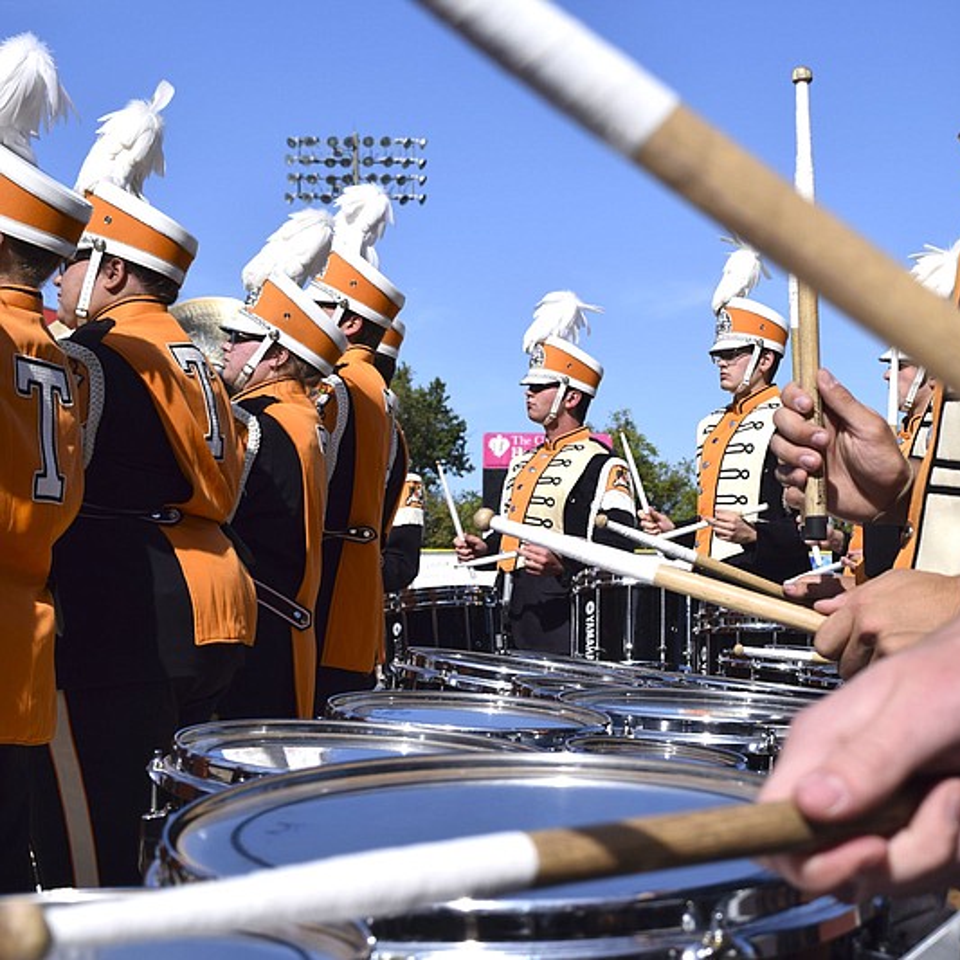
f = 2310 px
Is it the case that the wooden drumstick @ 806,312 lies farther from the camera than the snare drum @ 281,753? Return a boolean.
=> True
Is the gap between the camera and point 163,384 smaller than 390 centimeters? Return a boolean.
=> True
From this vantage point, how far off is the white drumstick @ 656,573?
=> Depth: 179.0 centimeters.
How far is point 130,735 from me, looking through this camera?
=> Depth: 277.7 centimeters.
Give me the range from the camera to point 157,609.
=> Approximately 285.9 centimeters.
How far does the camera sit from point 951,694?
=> Roughly 115.1 centimeters.
